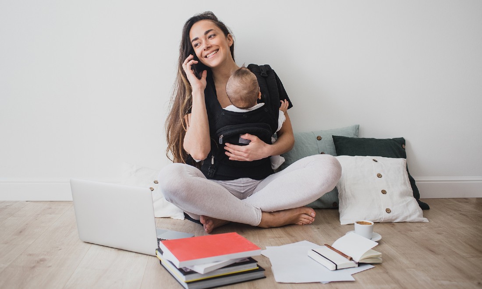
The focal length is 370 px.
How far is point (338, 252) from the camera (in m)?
1.385
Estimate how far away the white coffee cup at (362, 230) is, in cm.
157.9
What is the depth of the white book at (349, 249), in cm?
136.8
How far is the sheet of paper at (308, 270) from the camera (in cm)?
132.2
